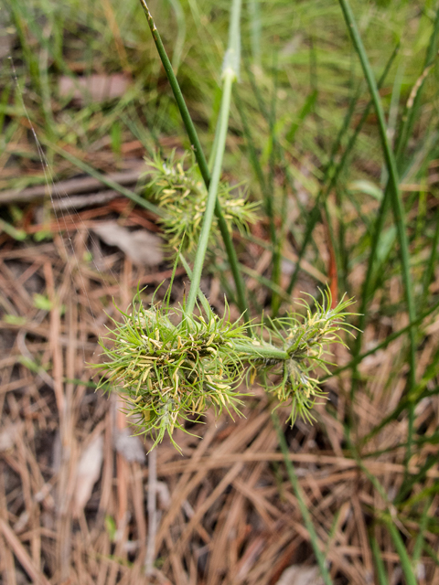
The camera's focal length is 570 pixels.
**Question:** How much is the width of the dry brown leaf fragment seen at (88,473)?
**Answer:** 0.8cm

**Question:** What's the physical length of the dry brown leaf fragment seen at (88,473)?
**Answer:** 3.1cm

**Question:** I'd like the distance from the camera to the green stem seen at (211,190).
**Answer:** 11.8cm

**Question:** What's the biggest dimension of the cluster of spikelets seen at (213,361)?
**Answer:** 4.5cm

